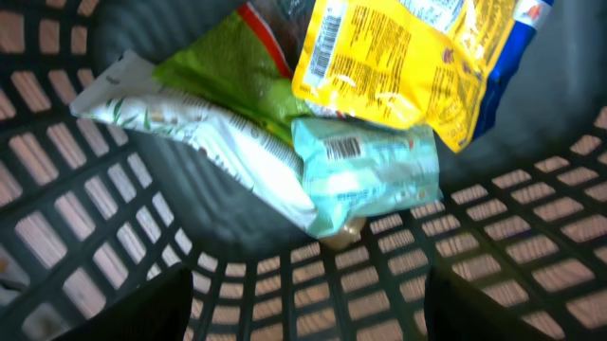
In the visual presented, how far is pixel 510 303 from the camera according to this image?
0.17 m

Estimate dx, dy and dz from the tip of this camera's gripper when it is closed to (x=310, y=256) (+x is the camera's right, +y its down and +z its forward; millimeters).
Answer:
(5, 38, 164)

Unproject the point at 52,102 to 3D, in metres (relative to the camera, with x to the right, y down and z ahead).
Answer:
(-0.146, -0.040, 0.176)

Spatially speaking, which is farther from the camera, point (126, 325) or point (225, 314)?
point (225, 314)

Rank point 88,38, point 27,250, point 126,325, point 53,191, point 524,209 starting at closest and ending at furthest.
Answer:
point 126,325 → point 27,250 → point 53,191 → point 88,38 → point 524,209

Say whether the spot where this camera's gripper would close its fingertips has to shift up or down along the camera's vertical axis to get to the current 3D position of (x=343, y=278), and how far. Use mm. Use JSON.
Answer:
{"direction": "down", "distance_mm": 45}

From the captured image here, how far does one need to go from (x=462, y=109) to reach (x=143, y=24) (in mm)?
235

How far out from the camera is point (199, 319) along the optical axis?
0.22m

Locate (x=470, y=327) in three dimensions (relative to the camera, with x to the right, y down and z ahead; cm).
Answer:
(3.5, 3.3, 6.4)

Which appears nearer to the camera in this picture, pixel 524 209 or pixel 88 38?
pixel 88 38

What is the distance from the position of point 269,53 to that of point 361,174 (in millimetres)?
98

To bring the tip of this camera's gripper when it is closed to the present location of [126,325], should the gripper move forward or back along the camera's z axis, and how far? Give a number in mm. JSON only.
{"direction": "back", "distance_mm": 34}

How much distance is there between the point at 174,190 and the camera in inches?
10.16

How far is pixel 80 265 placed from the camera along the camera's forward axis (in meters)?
0.16

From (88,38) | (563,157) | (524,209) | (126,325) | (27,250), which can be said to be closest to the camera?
(126,325)

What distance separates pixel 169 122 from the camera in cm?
19.0

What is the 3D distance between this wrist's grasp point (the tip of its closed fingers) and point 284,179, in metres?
0.12

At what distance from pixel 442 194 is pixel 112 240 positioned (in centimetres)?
24.9

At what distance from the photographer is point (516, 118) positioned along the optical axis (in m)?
0.26

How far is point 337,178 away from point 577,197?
170 mm

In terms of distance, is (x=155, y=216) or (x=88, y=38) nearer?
(x=88, y=38)

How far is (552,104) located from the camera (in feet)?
0.83

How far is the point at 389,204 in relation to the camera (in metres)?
0.23

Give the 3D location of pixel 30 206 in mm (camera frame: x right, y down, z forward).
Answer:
(-134, 17, 149)

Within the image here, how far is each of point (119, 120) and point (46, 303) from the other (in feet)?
0.33

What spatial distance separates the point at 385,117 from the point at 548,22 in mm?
152

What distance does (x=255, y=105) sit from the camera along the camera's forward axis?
204mm
